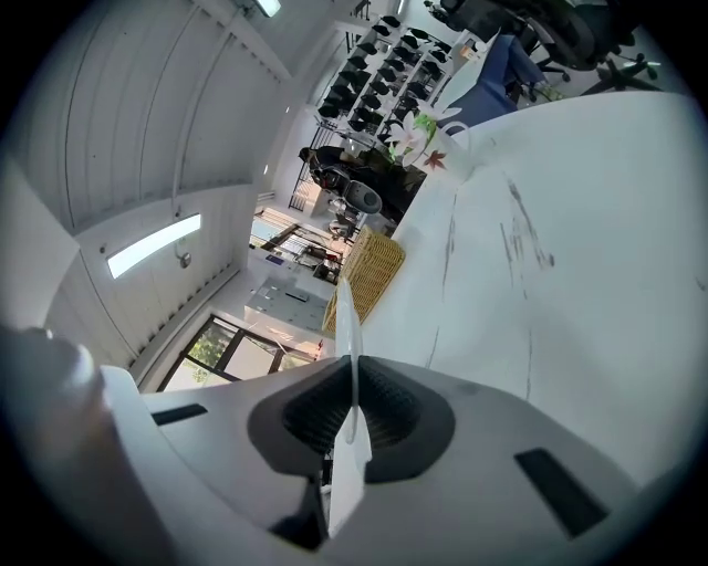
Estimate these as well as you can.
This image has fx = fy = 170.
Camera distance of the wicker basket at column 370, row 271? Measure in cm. I'd say 38.4 centimetres.
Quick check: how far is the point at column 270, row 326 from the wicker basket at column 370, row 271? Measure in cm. Approximately 277.8 centimetres.
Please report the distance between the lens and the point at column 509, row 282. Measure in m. That's 0.128 metres.
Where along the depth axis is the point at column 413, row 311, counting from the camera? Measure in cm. The point at column 413, row 311 sits about 26.6 centimetres away.
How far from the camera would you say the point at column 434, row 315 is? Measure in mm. The camera is 215 millimetres from the point at column 434, row 315.
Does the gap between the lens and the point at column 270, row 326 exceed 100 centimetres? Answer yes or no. Yes
